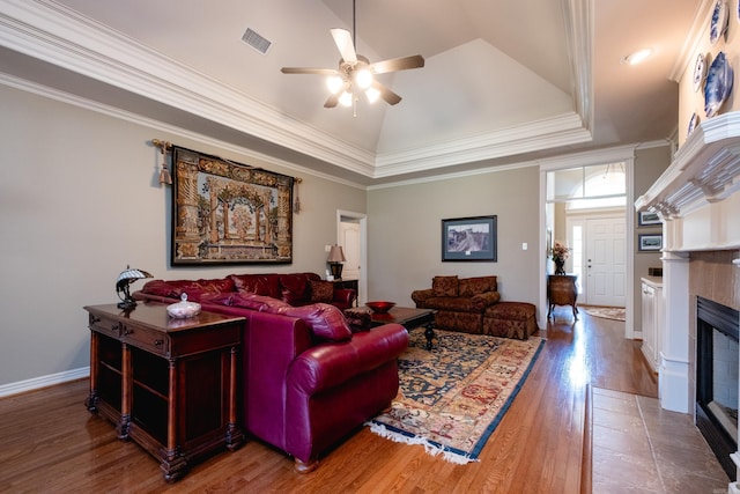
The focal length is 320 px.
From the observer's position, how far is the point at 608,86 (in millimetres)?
3096

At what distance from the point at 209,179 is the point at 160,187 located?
60cm

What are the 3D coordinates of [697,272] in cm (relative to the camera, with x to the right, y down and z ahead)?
(231, 18, 228)

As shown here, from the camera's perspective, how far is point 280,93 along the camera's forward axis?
14.4 feet

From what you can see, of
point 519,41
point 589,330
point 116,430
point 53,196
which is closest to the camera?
point 116,430

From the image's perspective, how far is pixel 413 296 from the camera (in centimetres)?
572

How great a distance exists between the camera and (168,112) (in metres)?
3.67

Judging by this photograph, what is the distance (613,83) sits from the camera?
3.05 metres

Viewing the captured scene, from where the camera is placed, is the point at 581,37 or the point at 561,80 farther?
the point at 561,80

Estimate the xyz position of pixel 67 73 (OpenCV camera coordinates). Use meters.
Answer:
(-2.70, -1.55, 2.90)

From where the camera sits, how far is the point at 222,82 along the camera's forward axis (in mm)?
3889

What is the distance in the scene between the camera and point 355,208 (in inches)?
275

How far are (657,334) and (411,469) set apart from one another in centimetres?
297

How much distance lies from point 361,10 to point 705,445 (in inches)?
192

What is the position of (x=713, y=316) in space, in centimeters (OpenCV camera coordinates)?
(211, 43, 199)

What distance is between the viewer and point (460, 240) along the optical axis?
6109 millimetres

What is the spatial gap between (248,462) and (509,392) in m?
2.18

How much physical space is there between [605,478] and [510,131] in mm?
4615

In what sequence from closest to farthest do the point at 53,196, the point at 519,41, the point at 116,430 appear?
1. the point at 116,430
2. the point at 53,196
3. the point at 519,41

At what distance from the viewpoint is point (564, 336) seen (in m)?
4.88

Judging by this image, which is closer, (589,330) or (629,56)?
(629,56)

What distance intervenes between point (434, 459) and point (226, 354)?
1.41 meters

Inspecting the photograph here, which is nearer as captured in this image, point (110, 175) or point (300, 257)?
point (110, 175)
